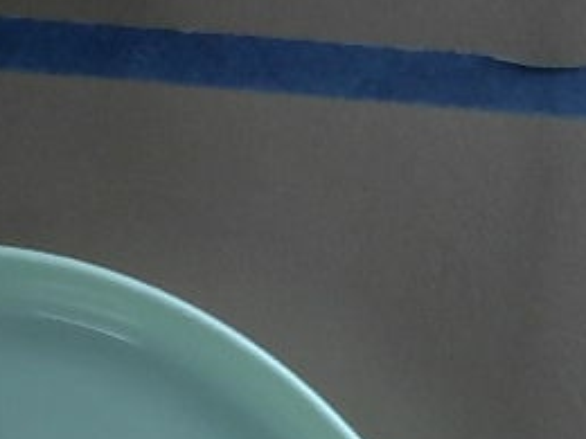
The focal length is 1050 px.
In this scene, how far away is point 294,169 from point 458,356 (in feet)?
0.144

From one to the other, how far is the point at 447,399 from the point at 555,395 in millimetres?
18

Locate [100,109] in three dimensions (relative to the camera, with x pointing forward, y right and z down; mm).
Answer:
(193, -35, -20)

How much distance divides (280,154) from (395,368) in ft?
0.142

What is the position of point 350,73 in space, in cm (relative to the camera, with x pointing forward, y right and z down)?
(19.0, 1.0, -2.6)

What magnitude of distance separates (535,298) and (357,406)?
36 millimetres

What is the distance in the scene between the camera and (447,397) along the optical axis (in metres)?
0.183

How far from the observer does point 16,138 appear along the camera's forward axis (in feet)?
0.634

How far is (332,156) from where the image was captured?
0.619ft

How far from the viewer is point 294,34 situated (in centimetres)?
19.1

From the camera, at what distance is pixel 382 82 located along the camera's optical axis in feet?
0.621

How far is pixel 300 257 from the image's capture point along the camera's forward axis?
0.187 metres

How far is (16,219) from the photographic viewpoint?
0.629 ft

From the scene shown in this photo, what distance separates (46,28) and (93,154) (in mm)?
25

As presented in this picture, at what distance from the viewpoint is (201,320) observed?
17.5cm

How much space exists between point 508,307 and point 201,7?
0.251 feet

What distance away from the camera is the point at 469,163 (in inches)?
7.36

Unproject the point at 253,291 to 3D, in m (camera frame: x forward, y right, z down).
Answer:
(0.187, -0.007, 0.013)
